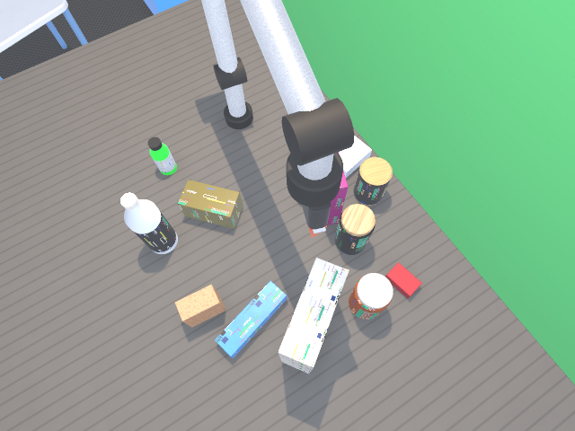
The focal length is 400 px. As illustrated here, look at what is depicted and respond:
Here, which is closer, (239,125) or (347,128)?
(347,128)

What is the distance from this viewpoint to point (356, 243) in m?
0.853

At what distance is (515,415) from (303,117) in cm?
75.6

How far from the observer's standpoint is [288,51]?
0.441m

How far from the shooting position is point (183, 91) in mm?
1136

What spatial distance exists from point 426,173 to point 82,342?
1.036 meters

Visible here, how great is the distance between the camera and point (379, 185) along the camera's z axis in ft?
2.901

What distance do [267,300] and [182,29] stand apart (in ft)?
2.941

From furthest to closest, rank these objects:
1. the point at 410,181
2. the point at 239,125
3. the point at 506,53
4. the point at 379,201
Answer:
the point at 410,181 → the point at 239,125 → the point at 379,201 → the point at 506,53

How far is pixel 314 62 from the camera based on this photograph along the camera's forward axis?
59.66 inches

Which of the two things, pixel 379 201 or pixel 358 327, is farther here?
pixel 379 201

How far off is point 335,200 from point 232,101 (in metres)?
0.383

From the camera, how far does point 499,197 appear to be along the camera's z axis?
1.012 meters

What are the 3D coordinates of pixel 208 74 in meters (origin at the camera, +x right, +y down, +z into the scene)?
(-0.229, -0.412, 1.160)

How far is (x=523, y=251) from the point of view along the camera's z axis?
1.036 meters

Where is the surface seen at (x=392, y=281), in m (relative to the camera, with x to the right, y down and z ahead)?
(0.232, 0.146, 0.884)

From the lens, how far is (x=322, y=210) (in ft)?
1.781

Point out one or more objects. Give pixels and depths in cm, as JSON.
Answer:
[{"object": "box", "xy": [251, 319], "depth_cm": 83.6}, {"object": "bottle", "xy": [148, 224], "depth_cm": 79.6}]
